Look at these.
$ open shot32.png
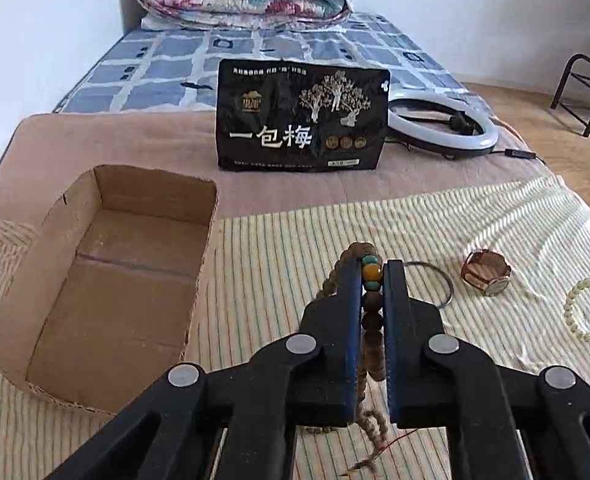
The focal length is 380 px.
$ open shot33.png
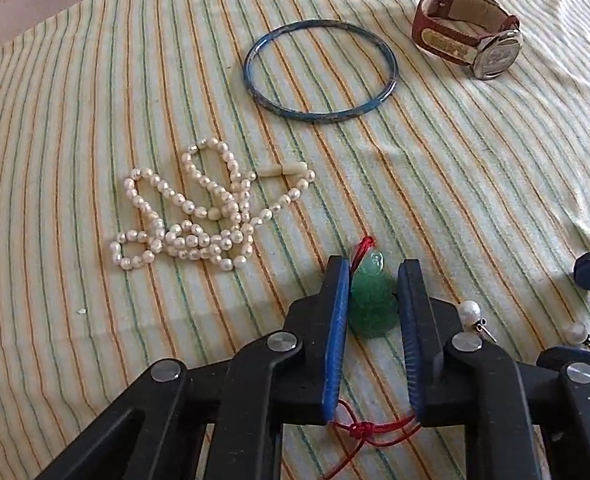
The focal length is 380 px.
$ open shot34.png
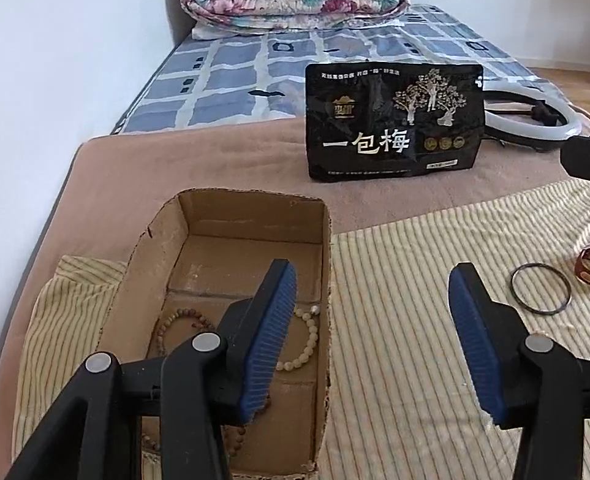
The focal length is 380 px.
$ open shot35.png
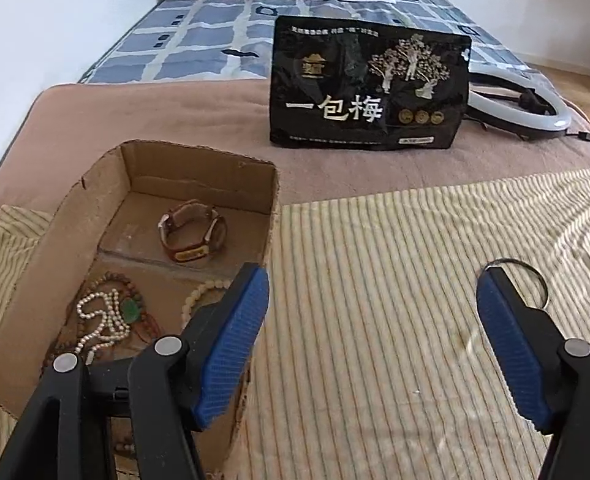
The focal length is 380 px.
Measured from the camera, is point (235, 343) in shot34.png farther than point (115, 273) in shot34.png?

No

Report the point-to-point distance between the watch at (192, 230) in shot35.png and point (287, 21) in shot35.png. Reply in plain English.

The estimated distance from point (287, 21) in shot35.png to the watch at (192, 230) in shot35.png is 0.234 metres.

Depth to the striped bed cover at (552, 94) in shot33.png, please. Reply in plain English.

The depth at the striped bed cover at (552, 94) in shot33.png is 0.152 metres.

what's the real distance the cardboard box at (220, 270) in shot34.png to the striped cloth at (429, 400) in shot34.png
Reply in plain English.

The Euclidean distance from the cardboard box at (220, 270) in shot34.png to the striped cloth at (429, 400) in shot34.png measures 0.232 metres.

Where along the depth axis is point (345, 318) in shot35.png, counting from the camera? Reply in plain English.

From the lens, point (345, 318) in shot35.png is about 0.291 metres away.

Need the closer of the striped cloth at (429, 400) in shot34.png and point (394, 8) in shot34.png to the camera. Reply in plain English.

Of the striped cloth at (429, 400) in shot34.png and point (394, 8) in shot34.png, the shallower in depth is the striped cloth at (429, 400) in shot34.png.

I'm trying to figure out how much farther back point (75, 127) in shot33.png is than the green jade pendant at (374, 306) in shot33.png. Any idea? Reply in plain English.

The camera's distance to point (75, 127) in shot33.png is greater than its distance to the green jade pendant at (374, 306) in shot33.png by 0.034 metres.

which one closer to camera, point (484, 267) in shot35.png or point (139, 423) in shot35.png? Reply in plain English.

In the comparison between point (484, 267) in shot35.png and point (139, 423) in shot35.png, the closer to the camera is point (139, 423) in shot35.png.

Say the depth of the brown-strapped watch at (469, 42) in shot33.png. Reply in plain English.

The distance between the lens and the brown-strapped watch at (469, 42) in shot33.png is 0.142 metres.

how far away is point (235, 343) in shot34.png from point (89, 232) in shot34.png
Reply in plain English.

The 3D distance between point (89, 232) in shot34.png and point (235, 343) in shot34.png comes to 0.437 metres.

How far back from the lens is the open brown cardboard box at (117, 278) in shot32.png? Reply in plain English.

The camera is separated from the open brown cardboard box at (117, 278) in shot32.png by 0.361 metres.

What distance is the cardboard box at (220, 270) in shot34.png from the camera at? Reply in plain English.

The cardboard box at (220, 270) in shot34.png has a depth from the camera of 0.383 metres.

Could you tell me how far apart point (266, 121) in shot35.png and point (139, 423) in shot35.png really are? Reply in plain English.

From point (266, 121) in shot35.png to point (139, 423) in shot35.png it is 0.451 metres.

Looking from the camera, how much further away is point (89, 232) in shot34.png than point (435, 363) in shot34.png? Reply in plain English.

The distance from the camera to point (89, 232) in shot34.png exceeds that to point (435, 363) in shot34.png by 0.142 metres.

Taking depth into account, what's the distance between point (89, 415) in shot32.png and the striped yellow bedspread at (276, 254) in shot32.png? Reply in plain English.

The actual distance between point (89, 415) in shot32.png and the striped yellow bedspread at (276, 254) in shot32.png is close to 0.259 metres.

